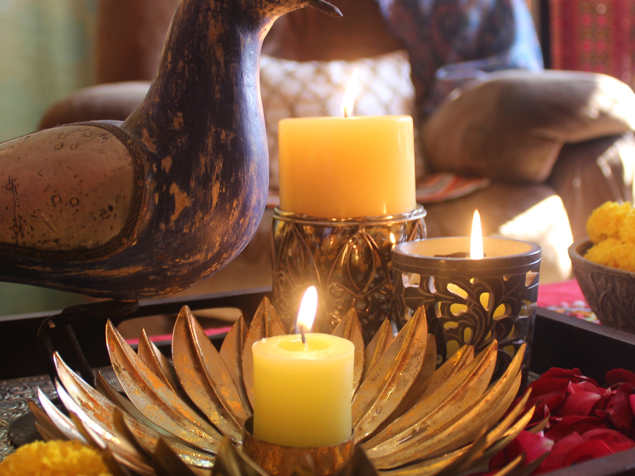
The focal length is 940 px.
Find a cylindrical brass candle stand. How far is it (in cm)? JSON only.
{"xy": [471, 291], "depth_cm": 56.6}
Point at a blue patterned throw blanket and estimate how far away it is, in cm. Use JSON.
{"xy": [442, 8], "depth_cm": 189.7}
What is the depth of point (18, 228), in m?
0.563
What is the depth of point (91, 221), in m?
0.563
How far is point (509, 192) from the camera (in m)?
1.523
